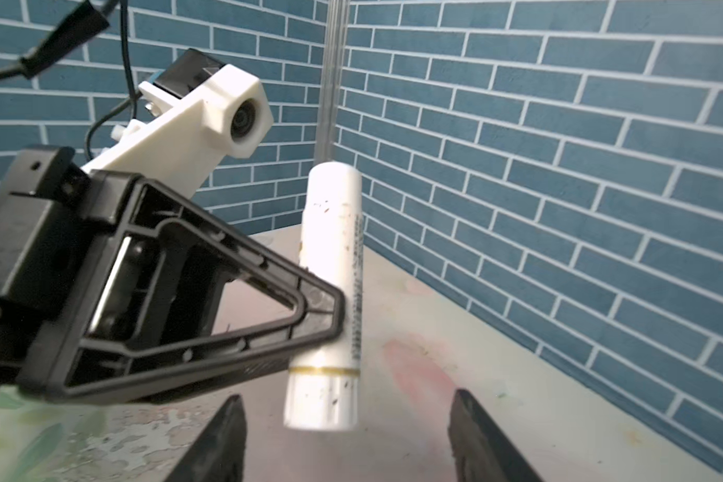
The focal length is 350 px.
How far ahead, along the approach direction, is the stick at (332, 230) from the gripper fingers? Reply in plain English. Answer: In the gripper's forward direction, the gap from the tips to the stick at (332, 230) measures 54 millimetres.
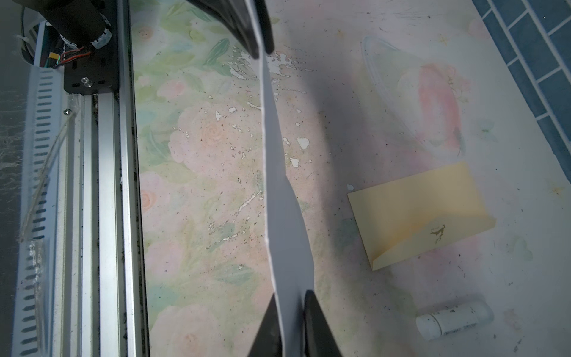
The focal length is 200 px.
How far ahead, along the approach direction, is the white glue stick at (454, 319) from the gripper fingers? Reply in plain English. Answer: In the gripper's forward direction, the gap from the tips to the white glue stick at (454, 319) measures 99 millimetres.
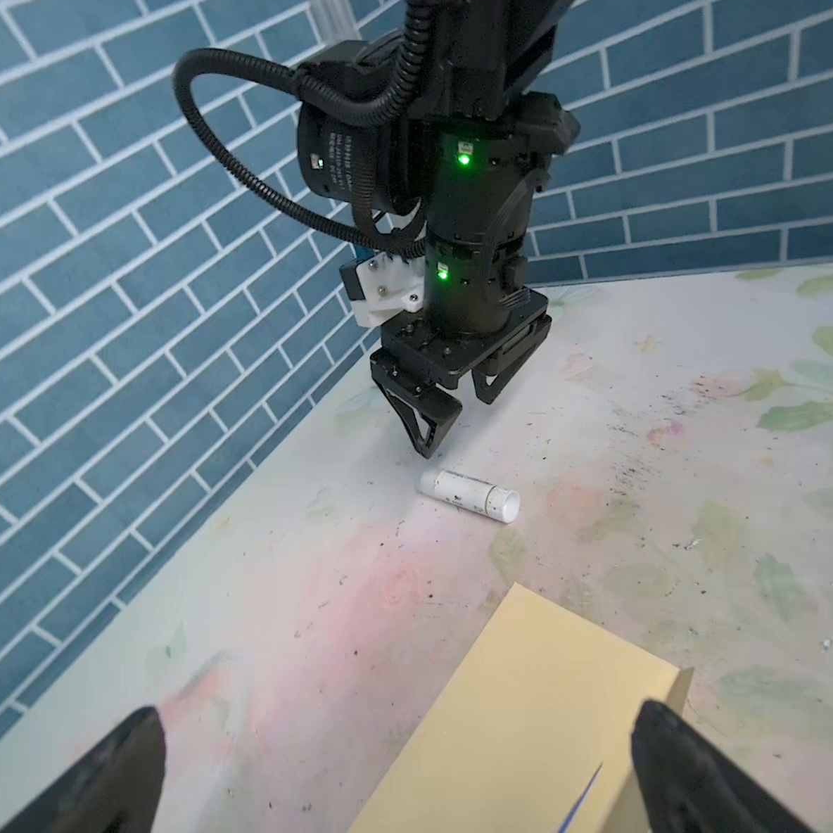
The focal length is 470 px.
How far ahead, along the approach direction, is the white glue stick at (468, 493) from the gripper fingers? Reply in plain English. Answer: In the gripper's forward direction, the gap from the tips to the white glue stick at (468, 493) measures 277 millimetres.
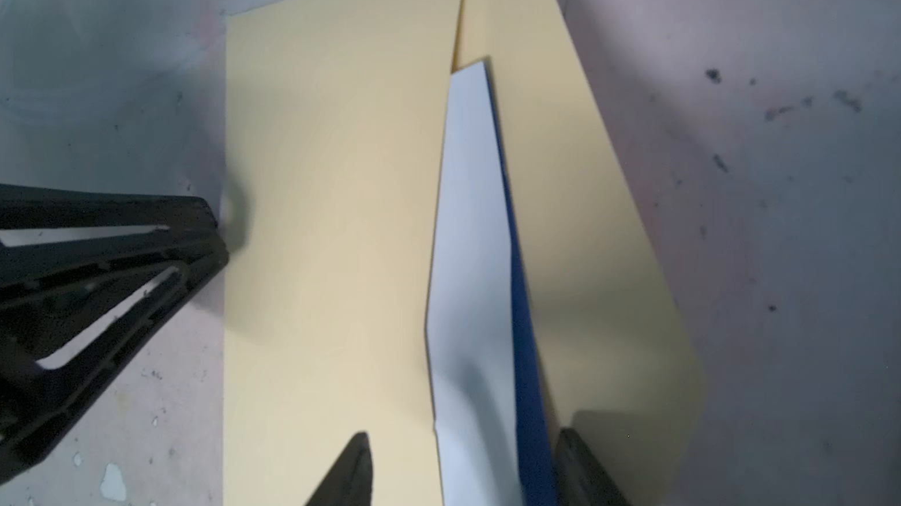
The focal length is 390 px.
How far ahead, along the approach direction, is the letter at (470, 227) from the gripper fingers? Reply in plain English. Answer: In the gripper's forward direction, the gap from the tips to the letter at (470, 227) measures 39 millimetres.
